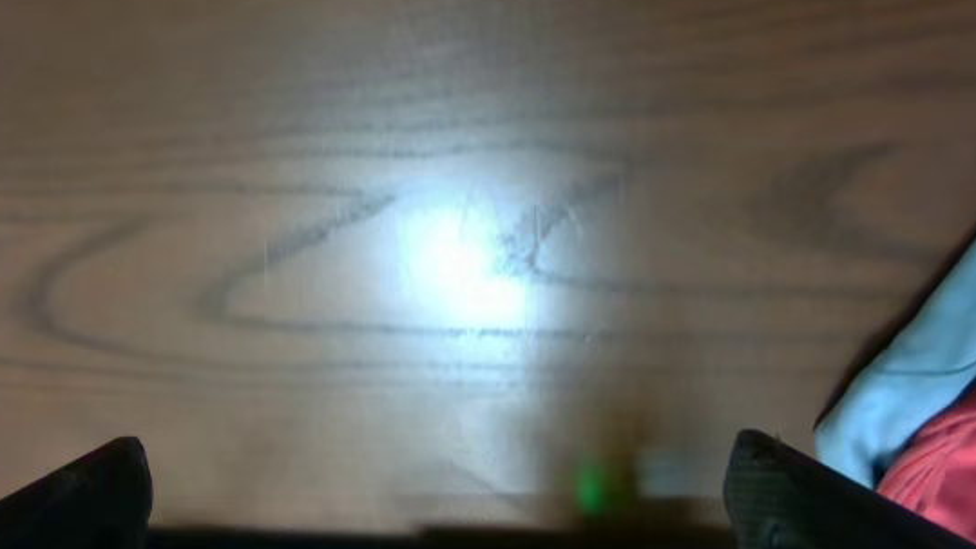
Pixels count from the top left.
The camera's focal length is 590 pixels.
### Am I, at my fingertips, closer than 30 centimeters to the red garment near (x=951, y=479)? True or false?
True.

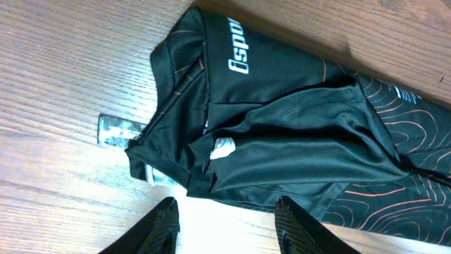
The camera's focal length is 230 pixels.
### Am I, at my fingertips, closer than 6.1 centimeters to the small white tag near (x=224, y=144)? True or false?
False.

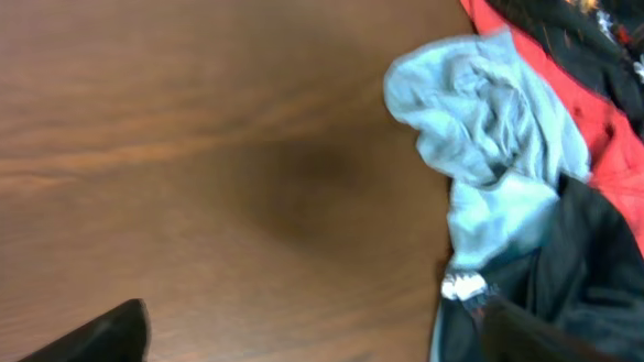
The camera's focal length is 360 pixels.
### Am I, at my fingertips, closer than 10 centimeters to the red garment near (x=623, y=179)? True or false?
False.

